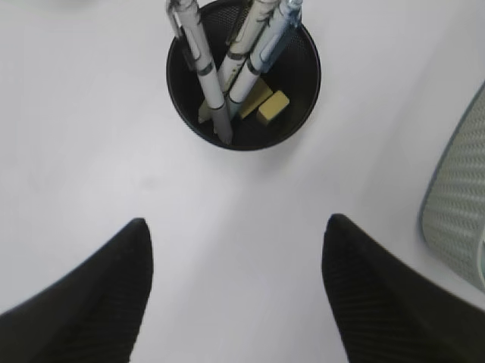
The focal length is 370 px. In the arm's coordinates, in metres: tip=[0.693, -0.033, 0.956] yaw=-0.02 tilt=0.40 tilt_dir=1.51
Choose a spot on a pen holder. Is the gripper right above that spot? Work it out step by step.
Pen holder: pixel (295, 75)
Going straight down, the gripper lands at: (232, 193)
Gap right in the image ≈ 0.039 m
Gap up in the image ≈ 0.080 m
Image right, in the arm's axes = (cos(yaw), sin(yaw)) = (cos(-0.02), sin(-0.02)) = (1.000, -0.020)
Image up, in the arm's axes = (-sin(yaw), cos(yaw)) = (0.020, 1.000)
Move = gap right · image right + gap up · image up = 0.039 · (1.000, -0.020) + 0.080 · (0.020, 1.000) = (0.041, 0.079) m
Goal = tip + move = (0.693, -0.033) + (0.041, 0.079) = (0.734, 0.046) m
Length of the move = √(0.041² + 0.079²) = 0.089 m
Lined up (within 0.02 m)? 0.089 ≥ 0.02, so no
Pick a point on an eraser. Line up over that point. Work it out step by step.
Eraser: pixel (278, 101)
Going straight down, the gripper lands at: (232, 193)
Gap right in the image ≈ 0.032 m
Gap up in the image ≈ 0.068 m
Image right, in the arm's axes = (cos(yaw), sin(yaw)) = (cos(-0.02), sin(-0.02)) = (1.000, -0.020)
Image up, in the arm's axes = (-sin(yaw), cos(yaw)) = (0.020, 1.000)
Move = gap right · image right + gap up · image up = 0.032 · (1.000, -0.020) + 0.068 · (0.020, 1.000) = (0.033, 0.067) m
Goal = tip + move = (0.693, -0.033) + (0.033, 0.067) = (0.726, 0.034) m
Length of the move = √(0.033² + 0.067²) = 0.075 m
Lined up before moving (within 0.02 m)? 0.075 ≥ 0.02, so no
